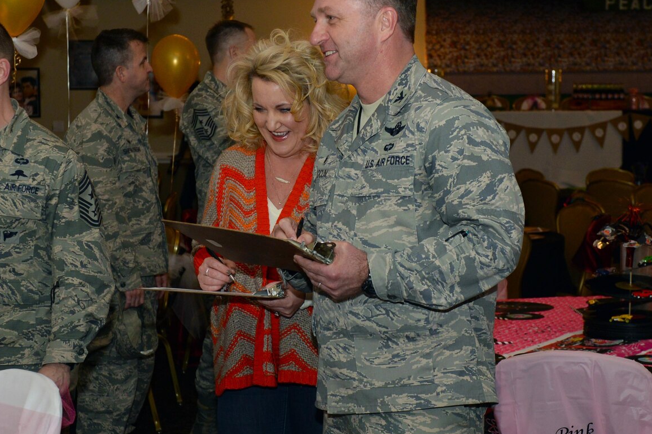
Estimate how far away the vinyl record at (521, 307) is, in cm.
377.3
